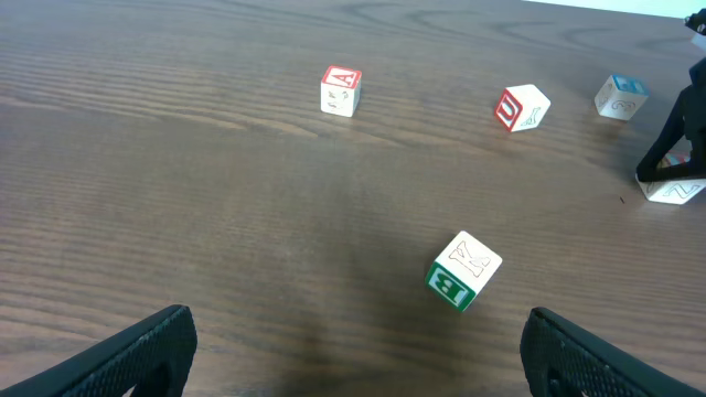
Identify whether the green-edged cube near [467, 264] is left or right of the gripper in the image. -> Right.
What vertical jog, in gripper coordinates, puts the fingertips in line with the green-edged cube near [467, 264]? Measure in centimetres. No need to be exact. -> 5 centimetres down.
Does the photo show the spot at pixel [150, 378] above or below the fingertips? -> Below.
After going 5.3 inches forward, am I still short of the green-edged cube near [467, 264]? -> No.
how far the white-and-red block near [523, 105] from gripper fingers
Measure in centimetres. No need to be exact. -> About 28 centimetres.
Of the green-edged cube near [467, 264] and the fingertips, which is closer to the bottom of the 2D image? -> The fingertips.
